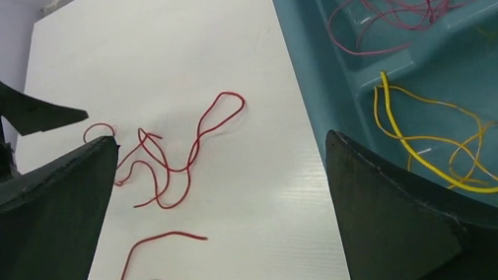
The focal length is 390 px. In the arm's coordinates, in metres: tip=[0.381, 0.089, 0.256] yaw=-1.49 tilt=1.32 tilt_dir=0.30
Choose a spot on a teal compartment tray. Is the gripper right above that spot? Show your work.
Teal compartment tray: pixel (459, 63)
Spot straight below the gripper: (411, 190)
Gap right in the image ~ 0.059 m
Gap up in the image ~ 0.081 m
Image right, in the arm's axes = (cos(yaw), sin(yaw)) = (cos(-1.49), sin(-1.49)) = (0.081, -0.997)
Image up, in the arm's axes = (-sin(yaw), cos(yaw)) = (0.997, 0.081)
Move = gap right * image right + gap up * image up = 0.059 * (0.081, -0.997) + 0.081 * (0.997, 0.081) = (0.086, -0.052) m
Goal = tip + move = (0.381, 0.089) + (0.086, -0.052) = (0.467, 0.037) m
Distance to move = sqrt(0.086**2 + (-0.052)**2) = 0.100 m
Lined up (within 0.02 m)? 0.100 >= 0.02, so no
